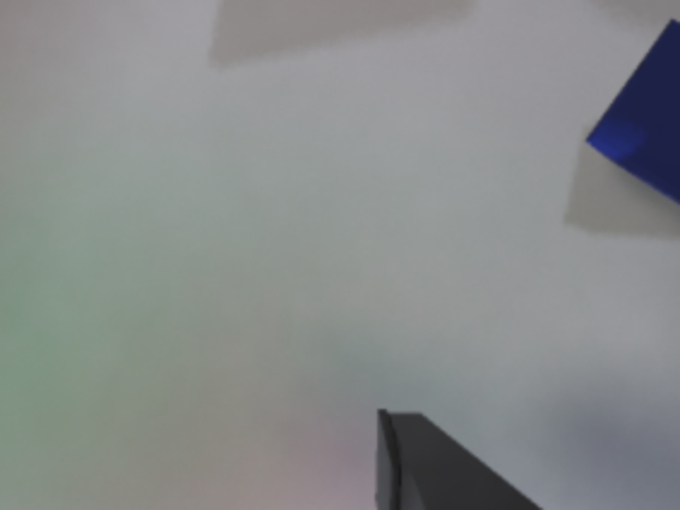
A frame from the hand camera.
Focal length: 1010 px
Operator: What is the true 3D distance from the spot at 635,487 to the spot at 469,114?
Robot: approximately 2.8 in
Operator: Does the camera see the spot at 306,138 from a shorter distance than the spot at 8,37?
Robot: yes
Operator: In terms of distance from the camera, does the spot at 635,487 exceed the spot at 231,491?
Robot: no
